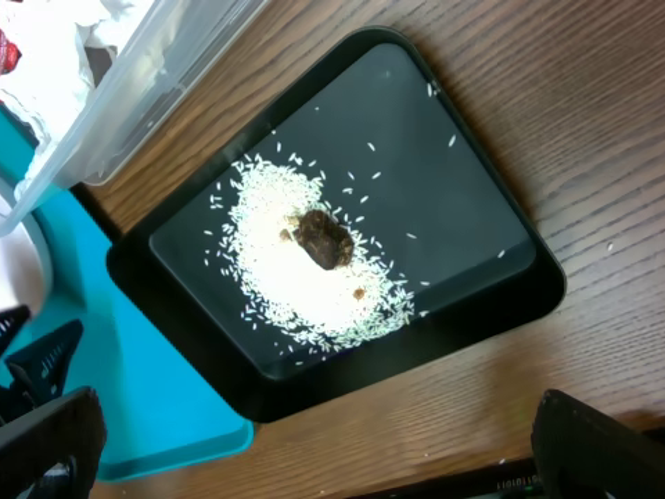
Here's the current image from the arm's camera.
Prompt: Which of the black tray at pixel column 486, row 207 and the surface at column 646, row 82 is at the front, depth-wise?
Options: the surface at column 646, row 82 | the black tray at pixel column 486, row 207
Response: the surface at column 646, row 82

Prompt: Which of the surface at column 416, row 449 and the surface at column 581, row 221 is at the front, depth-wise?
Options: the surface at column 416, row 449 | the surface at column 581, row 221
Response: the surface at column 581, row 221

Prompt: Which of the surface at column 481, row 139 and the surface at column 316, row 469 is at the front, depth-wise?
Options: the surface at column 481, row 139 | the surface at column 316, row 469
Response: the surface at column 481, row 139

